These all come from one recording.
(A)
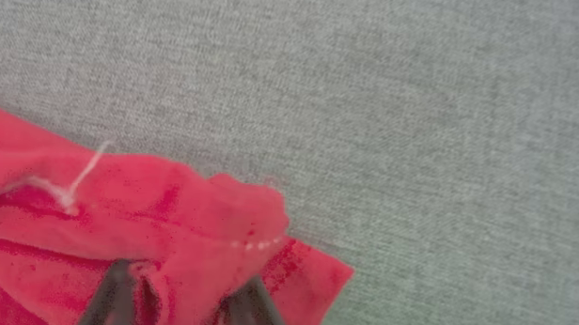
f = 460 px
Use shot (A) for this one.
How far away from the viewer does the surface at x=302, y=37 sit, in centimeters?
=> 16.0
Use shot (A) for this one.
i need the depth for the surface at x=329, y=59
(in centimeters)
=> 15.9
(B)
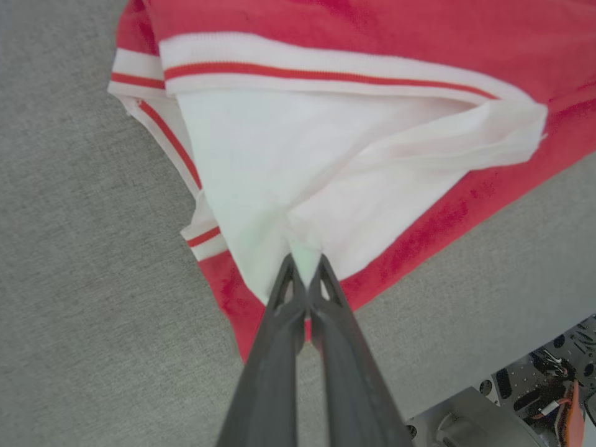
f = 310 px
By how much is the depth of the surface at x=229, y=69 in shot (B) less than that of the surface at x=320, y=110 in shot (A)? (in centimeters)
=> 3.5
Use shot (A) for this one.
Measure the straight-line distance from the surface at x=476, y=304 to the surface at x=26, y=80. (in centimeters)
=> 15.4
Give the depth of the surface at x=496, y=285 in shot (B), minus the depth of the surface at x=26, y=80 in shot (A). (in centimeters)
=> 4.4
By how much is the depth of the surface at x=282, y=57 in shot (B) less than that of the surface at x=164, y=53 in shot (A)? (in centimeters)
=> 2.7
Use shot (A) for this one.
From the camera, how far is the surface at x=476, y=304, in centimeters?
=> 14.4
